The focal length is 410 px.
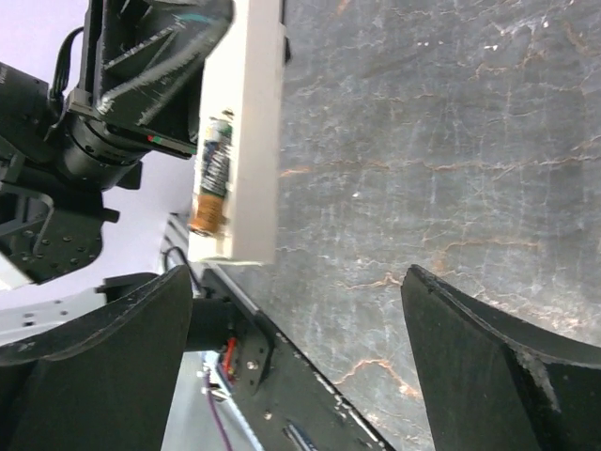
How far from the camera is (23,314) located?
15.12 inches

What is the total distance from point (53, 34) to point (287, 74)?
1.156 ft

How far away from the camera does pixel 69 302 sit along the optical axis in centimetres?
40.5

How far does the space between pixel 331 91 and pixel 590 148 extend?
243 mm

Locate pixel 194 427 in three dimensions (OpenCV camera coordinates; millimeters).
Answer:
(-144, 275, 548)

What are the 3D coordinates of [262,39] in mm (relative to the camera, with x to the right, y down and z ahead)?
(-15, -73, 160)

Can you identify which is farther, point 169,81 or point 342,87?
point 342,87

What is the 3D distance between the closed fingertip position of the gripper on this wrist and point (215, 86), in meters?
0.08

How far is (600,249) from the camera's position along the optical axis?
206mm

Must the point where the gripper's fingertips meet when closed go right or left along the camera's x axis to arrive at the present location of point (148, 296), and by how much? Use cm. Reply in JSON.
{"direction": "left", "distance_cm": 3.9}

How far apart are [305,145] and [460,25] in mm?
185

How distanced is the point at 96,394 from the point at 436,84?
298 millimetres

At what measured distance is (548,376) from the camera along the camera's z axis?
0.06 metres

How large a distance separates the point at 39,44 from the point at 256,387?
54.3 centimetres

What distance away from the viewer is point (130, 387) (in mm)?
94

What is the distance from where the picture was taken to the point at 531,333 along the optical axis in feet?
0.28

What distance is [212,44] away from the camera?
164mm

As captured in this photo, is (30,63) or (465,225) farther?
(30,63)

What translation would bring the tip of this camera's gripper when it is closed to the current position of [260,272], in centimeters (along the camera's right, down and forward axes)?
(-4.5, 3.7, 32.2)

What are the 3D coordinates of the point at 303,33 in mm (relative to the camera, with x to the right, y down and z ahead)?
(4, -217, 458)

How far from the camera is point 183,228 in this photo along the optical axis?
26.86 inches

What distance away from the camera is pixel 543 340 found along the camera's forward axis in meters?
0.08

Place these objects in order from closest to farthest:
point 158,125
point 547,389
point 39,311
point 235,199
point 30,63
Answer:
point 547,389 < point 235,199 < point 158,125 < point 39,311 < point 30,63

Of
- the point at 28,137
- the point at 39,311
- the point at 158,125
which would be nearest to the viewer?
the point at 158,125

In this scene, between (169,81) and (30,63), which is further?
(30,63)

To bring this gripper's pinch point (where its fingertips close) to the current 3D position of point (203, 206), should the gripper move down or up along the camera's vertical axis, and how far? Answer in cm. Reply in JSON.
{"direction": "up", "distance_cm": 2.4}

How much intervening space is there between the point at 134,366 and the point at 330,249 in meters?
0.29
